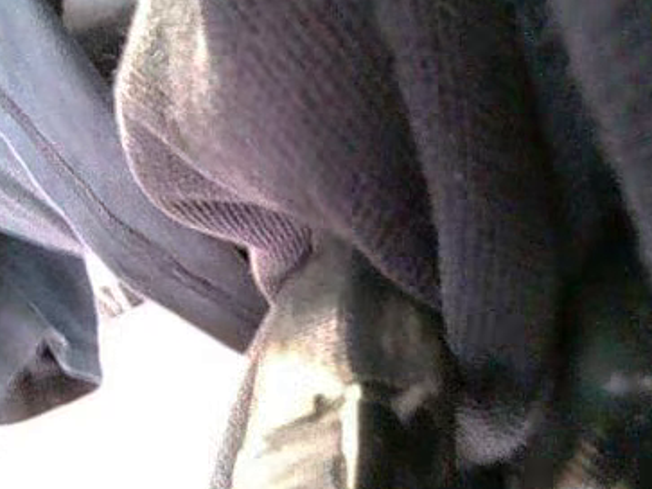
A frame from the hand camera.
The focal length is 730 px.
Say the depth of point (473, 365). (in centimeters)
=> Looks like 6.2 centimeters.
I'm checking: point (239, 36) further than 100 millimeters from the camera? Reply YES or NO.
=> NO.
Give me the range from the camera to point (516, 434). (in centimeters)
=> Depth: 6.6 centimeters.
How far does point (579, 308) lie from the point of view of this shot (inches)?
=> 2.4 inches, roughly.
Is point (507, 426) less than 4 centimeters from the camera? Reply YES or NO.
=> NO.
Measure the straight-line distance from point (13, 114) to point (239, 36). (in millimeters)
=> It comes to 263 millimeters.
